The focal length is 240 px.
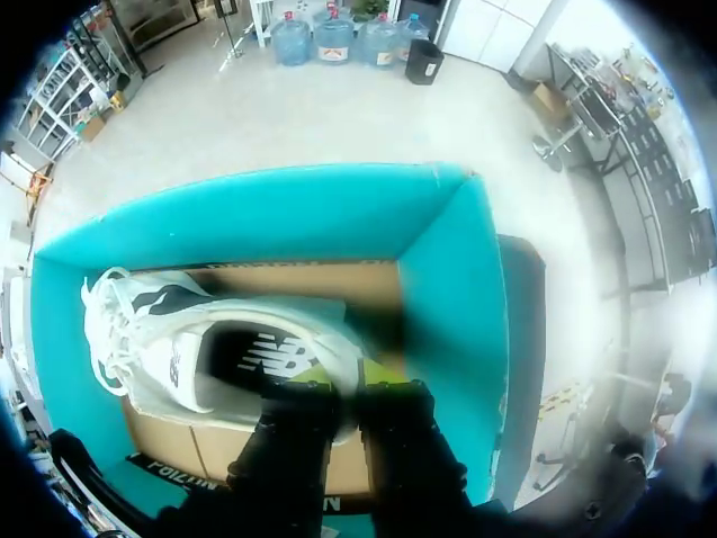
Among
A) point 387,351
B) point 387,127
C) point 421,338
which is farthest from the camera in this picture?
point 387,127

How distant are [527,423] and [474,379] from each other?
0.271m

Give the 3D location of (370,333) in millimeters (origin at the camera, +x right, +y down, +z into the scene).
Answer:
(12, 61, 220)

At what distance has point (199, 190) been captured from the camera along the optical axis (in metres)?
0.084

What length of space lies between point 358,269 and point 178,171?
5.049 feet

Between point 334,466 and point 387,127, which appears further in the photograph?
point 387,127

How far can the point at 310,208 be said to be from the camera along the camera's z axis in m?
0.116

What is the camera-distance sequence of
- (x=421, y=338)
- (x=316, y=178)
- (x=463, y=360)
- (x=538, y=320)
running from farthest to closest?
(x=538, y=320) → (x=421, y=338) → (x=463, y=360) → (x=316, y=178)

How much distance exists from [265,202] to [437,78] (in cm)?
179.1

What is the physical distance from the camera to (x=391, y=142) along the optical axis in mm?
1068

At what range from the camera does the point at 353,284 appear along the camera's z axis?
8.88 inches

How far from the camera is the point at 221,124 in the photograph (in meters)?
1.153

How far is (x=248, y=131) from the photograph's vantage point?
114.4 centimetres

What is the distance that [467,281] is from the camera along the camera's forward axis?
4.26 inches

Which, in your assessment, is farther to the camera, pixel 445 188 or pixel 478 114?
pixel 478 114

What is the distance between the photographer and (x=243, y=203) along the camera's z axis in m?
0.101

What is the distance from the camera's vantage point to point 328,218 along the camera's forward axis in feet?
0.425

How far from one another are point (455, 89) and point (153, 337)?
72.76 inches

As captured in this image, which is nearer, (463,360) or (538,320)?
(463,360)

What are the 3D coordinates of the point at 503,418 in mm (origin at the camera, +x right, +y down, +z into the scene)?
(64, 64, 74)

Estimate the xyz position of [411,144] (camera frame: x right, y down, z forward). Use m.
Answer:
(0.272, -0.631, 1.070)
